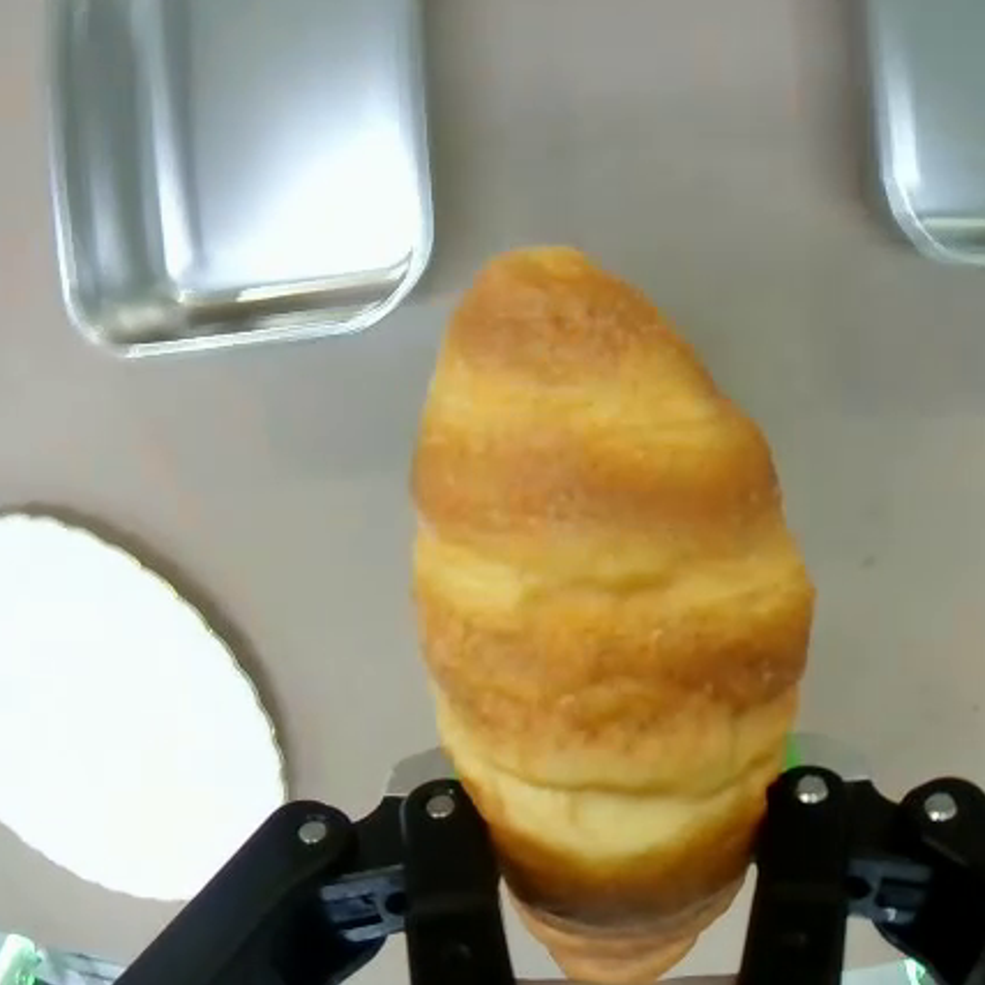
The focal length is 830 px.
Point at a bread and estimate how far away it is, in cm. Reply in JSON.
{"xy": [617, 593], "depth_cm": 9.5}
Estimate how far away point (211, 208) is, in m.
0.282
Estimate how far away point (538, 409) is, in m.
0.095
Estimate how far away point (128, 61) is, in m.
0.249
